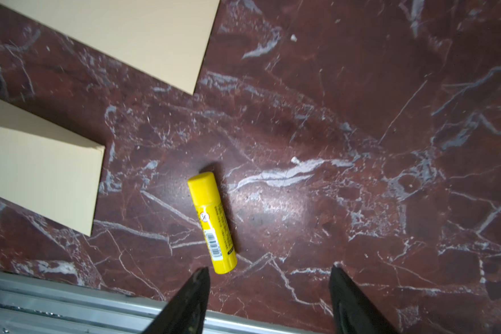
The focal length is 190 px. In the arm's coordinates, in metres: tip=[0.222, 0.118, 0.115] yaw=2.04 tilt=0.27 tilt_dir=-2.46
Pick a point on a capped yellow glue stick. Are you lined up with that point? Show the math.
Capped yellow glue stick: at (212, 223)
Spot straight below the gripper: (275, 197)
Error right in the picture ≈ -0.061 m
Error up in the picture ≈ -0.017 m
Picture right, in the arm's axes = (cos(yaw), sin(yaw)) = (cos(2.04), sin(2.04)) = (-0.452, 0.892)
Picture up, in the arm's axes = (-sin(yaw), cos(yaw)) = (-0.892, -0.452)
Move = error right × picture right + error up × picture up = -0.061 × (-0.452, 0.892) + (-0.017) × (-0.892, -0.452) = (0.043, -0.047) m
Goal = tip + move = (0.222, 0.118) + (0.043, -0.047) = (0.265, 0.071) m
Length of the move = √(0.043² + (-0.047)²) = 0.064 m
Lined up (within 0.02 m)? 0.064 ≥ 0.02, so no
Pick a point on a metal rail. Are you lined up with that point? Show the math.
Metal rail: at (88, 307)
Spot straight below the gripper: (275, 197)
Error right in the picture ≈ -0.252 m
Error up in the picture ≈ -0.156 m
Picture right, in the arm's axes = (cos(yaw), sin(yaw)) = (cos(2.04), sin(2.04)) = (-0.452, 0.892)
Picture up, in the arm's axes = (-sin(yaw), cos(yaw)) = (-0.892, -0.452)
Move = error right × picture right + error up × picture up = -0.252 × (-0.452, 0.892) + (-0.156) × (-0.892, -0.452) = (0.253, -0.154) m
Goal = tip + move = (0.222, 0.118) + (0.253, -0.154) = (0.475, -0.036) m
Length of the move = √(0.253² + (-0.154)²) = 0.296 m
Lined up (within 0.02 m)? 0.296 ≥ 0.02, so no
